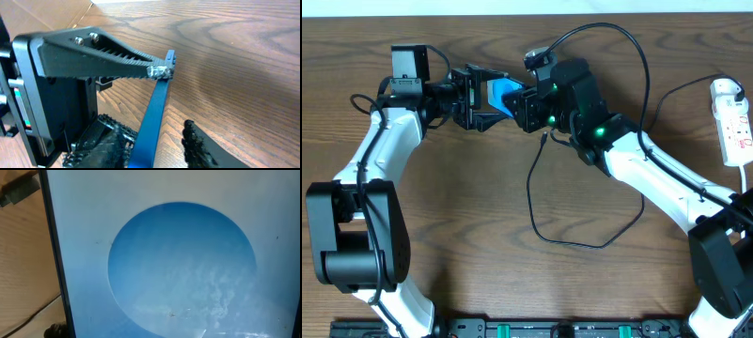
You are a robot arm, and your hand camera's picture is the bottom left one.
Measure the straight-line distance from the spot at (294, 326) to the phone at (184, 272). Give it in centimetres. Return JSON. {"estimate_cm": 3.6}
Kindly provide the distance between the spot at (136, 311) and the spot at (206, 251). Give it in centimetres. Return JSON. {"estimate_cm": 2.7}
I'd like the distance from the camera to the phone at (184, 272). Give it in centimetres. Return JSON. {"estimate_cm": 7.1}
Please report the distance between the lens and the spot at (136, 311). Give it in centimetres. Return JSON. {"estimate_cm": 7.6}
depth from camera for the spot at (206, 251)
Give it in centimetres. Return JSON. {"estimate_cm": 6.8}
Quick one: depth of the spot at (294, 326)? Give it in centimetres. Return JSON. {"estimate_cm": 7.1}
